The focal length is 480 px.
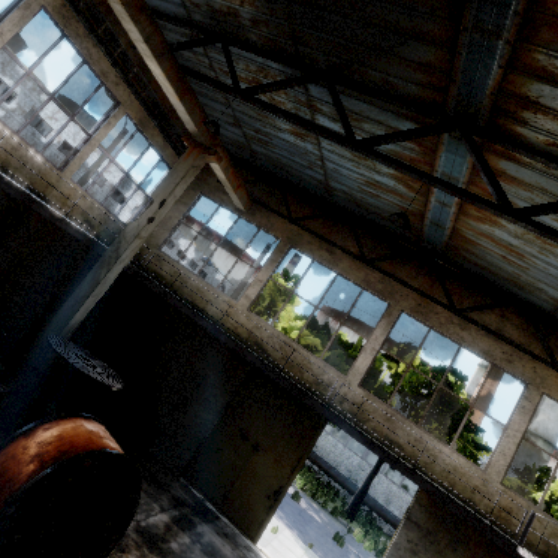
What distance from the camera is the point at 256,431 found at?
1510 centimetres

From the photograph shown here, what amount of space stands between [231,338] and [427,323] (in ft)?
19.3

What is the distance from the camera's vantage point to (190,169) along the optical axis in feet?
41.4

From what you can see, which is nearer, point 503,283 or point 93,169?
point 503,283

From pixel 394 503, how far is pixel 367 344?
77.7ft

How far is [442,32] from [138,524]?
431 inches

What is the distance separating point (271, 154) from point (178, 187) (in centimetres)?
419

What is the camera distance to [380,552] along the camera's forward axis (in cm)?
2667

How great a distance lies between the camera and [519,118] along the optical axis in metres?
7.80

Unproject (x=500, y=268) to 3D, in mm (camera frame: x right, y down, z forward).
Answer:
(6025, -421, 13431)

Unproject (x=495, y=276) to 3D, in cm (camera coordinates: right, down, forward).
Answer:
(616, -23, 1406)

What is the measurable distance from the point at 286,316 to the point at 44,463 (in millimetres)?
25319

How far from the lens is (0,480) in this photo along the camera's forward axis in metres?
6.09

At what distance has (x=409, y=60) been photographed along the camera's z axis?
7.95 m

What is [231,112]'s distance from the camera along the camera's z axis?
46.8 ft

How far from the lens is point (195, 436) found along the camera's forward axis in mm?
15102

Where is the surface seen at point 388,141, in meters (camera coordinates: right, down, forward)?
(2.07, -2.66, 8.85)

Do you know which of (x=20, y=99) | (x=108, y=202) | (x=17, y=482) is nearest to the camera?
(x=17, y=482)

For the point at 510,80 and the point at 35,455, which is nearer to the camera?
the point at 35,455

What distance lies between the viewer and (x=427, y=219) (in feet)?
43.9

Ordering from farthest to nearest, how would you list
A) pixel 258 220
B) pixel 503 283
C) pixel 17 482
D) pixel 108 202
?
1. pixel 108 202
2. pixel 258 220
3. pixel 503 283
4. pixel 17 482

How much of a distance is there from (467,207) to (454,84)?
4171 millimetres

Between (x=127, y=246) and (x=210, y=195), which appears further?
(x=210, y=195)
